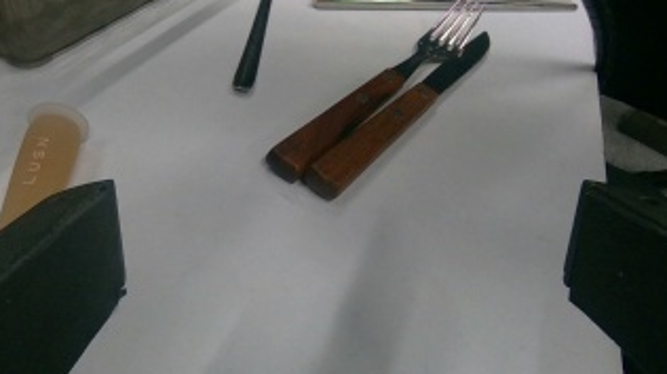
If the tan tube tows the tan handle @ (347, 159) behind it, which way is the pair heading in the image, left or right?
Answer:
left
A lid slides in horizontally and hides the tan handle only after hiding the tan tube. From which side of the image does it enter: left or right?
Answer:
left
